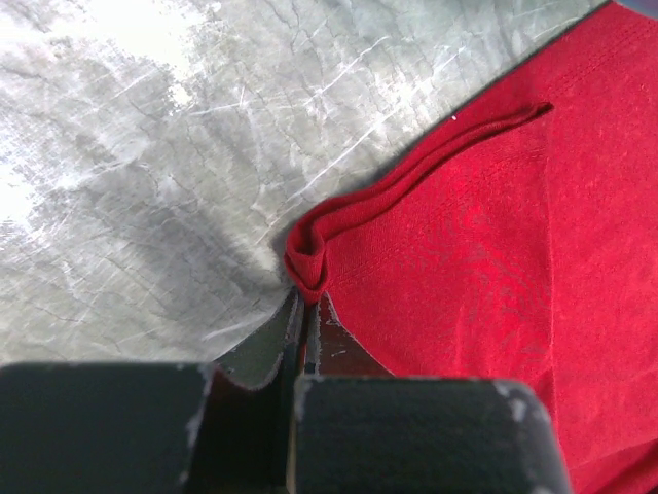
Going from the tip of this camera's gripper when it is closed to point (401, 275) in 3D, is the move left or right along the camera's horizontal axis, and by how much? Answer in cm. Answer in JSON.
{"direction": "right", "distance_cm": 3.8}

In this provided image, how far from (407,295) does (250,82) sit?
0.109 m

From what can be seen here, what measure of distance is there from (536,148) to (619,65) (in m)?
0.065

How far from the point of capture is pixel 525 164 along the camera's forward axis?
18.7cm

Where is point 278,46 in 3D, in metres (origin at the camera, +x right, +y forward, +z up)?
(-0.015, 0.124, 0.063)

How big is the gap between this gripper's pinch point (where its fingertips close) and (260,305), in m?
0.019

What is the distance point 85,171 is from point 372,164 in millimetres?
94

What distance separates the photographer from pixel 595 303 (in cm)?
26.0

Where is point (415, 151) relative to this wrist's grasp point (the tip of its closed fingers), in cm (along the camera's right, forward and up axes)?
(4.1, 0.8, 5.6)

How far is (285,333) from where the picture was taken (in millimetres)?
98

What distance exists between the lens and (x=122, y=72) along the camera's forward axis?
10.8cm

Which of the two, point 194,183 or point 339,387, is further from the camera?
point 194,183

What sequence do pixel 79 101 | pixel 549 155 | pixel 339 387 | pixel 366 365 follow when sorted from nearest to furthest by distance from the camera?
1. pixel 339 387
2. pixel 366 365
3. pixel 79 101
4. pixel 549 155

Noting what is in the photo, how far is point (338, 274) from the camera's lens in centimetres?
16.0

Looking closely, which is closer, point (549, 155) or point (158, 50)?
point (158, 50)

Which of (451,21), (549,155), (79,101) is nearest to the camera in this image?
(79,101)

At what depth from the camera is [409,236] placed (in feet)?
0.554

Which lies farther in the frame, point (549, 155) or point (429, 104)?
point (549, 155)

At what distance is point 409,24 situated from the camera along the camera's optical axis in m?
0.140

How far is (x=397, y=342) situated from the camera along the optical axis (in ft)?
0.606

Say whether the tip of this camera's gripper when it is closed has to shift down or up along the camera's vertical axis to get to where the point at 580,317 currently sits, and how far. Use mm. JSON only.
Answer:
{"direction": "down", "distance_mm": 26}

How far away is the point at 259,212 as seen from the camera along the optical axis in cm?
13.8

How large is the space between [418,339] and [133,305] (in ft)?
0.408

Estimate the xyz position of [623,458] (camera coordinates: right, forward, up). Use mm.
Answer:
(274, 369, -193)

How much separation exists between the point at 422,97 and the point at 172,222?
0.333 feet

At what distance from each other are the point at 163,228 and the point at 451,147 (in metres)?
0.115

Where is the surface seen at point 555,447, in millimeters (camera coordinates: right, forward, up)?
(18, 31, -15)
